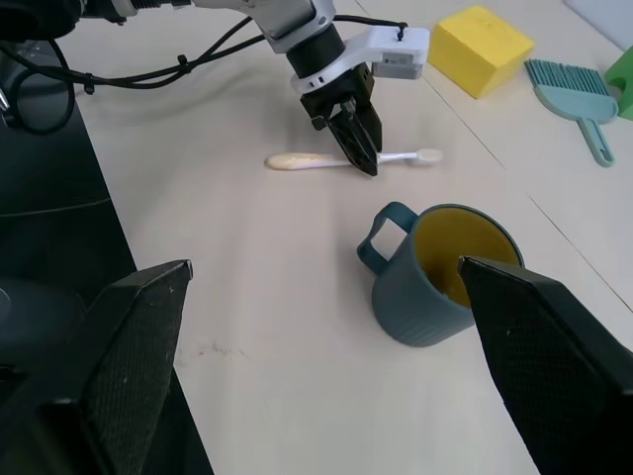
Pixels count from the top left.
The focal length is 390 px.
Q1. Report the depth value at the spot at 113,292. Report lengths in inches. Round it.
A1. approx. 3 inches

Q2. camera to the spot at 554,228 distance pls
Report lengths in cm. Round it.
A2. approx. 43 centimeters

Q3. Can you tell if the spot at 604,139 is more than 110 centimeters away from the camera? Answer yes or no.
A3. no

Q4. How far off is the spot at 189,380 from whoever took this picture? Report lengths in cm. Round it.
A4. approx. 28 centimeters

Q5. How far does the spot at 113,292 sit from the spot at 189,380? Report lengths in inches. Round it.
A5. approx. 9 inches

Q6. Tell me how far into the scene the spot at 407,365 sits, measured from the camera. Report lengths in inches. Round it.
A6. approx. 12 inches

